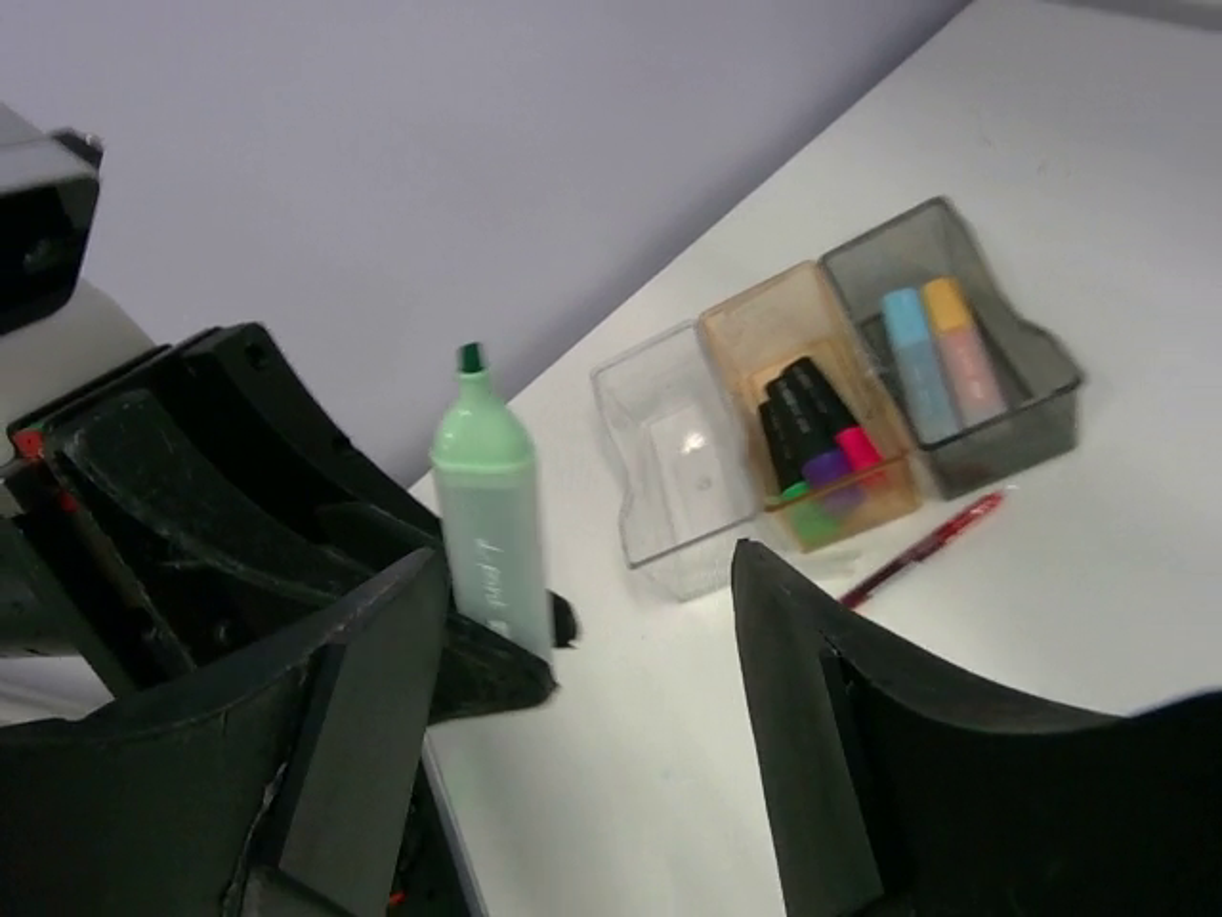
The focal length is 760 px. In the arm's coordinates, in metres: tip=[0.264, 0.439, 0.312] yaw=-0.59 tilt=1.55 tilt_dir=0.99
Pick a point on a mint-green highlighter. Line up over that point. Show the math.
Mint-green highlighter: at (485, 476)
Going straight down, the gripper lands at: (887, 844)
Offset right in the image ≈ -0.020 m
Offset up in the image ≈ 0.020 m
Image right, in the arm's axes = (cos(yaw), sin(yaw)) = (cos(-0.59), sin(-0.59)) = (0.831, -0.556)
Image up, in the arm's axes = (-sin(yaw), cos(yaw)) = (0.556, 0.831)
Move = offset right * image right + offset up * image up = -0.020 * (0.831, -0.556) + 0.020 * (0.556, 0.831) = (-0.005, 0.028) m
Target = tip + move = (0.264, 0.439) + (-0.005, 0.028) = (0.259, 0.467) m
Length of the move = sqrt((-0.005)^2 + 0.028^2) = 0.028 m
Lined up before moving (within 0.02 m)? 0.028 >= 0.02, so no
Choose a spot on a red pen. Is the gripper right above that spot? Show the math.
Red pen: at (990, 501)
Going straight down, the gripper lands at: (887, 844)
Offset right in the image ≈ 0.091 m
Offset up in the image ≈ 0.151 m
Image right, in the arm's axes = (cos(yaw), sin(yaw)) = (cos(-0.59), sin(-0.59)) = (0.831, -0.556)
Image up, in the arm's axes = (-sin(yaw), cos(yaw)) = (0.556, 0.831)
Move = offset right * image right + offset up * image up = 0.091 * (0.831, -0.556) + 0.151 * (0.556, 0.831) = (0.160, 0.075) m
Target = tip + move = (0.264, 0.439) + (0.160, 0.075) = (0.424, 0.514) m
Length of the move = sqrt(0.160^2 + 0.075^2) = 0.177 m
Lined up (within 0.02 m)? 0.177 >= 0.02, so no
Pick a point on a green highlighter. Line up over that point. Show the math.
Green highlighter: at (812, 524)
Going straight down, the gripper lands at: (887, 844)
Offset right in the image ≈ 0.002 m
Offset up in the image ≈ 0.151 m
Image right, in the arm's axes = (cos(yaw), sin(yaw)) = (cos(-0.59), sin(-0.59)) = (0.831, -0.556)
Image up, in the arm's axes = (-sin(yaw), cos(yaw)) = (0.556, 0.831)
Move = offset right * image right + offset up * image up = 0.002 * (0.831, -0.556) + 0.151 * (0.556, 0.831) = (0.086, 0.124) m
Target = tip + move = (0.264, 0.439) + (0.086, 0.124) = (0.350, 0.563) m
Length of the move = sqrt(0.086^2 + 0.124^2) = 0.151 m
Lined up before moving (within 0.02 m)? 0.151 >= 0.02, so no
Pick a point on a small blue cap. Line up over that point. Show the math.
Small blue cap: at (905, 323)
Going straight down, the gripper lands at: (887, 844)
Offset right in the image ≈ 0.081 m
Offset up in the image ≈ 0.272 m
Image right, in the arm's axes = (cos(yaw), sin(yaw)) = (cos(-0.59), sin(-0.59)) = (0.831, -0.556)
Image up, in the arm's axes = (-sin(yaw), cos(yaw)) = (0.556, 0.831)
Move = offset right * image right + offset up * image up = 0.081 * (0.831, -0.556) + 0.272 * (0.556, 0.831) = (0.219, 0.181) m
Target = tip + move = (0.264, 0.439) + (0.219, 0.181) = (0.483, 0.620) m
Length of the move = sqrt(0.219^2 + 0.181^2) = 0.284 m
Lined up before moving (within 0.02 m)? 0.284 >= 0.02, so no
